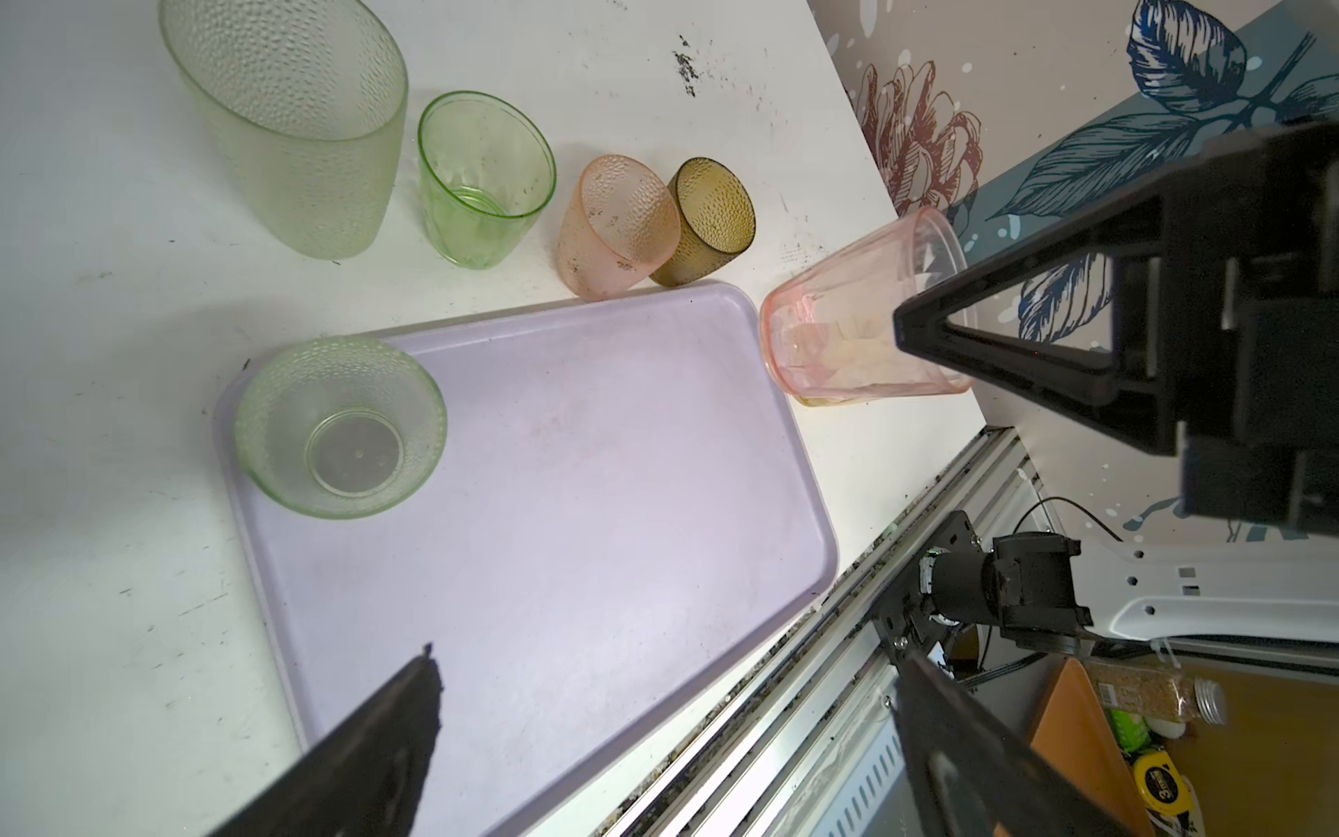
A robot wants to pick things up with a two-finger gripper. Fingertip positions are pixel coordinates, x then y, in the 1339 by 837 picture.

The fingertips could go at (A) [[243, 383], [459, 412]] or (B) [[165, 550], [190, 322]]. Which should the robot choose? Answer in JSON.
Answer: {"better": "A", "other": "misses"}

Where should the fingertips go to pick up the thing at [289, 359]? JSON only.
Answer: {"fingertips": [[234, 450], [449, 412]]}

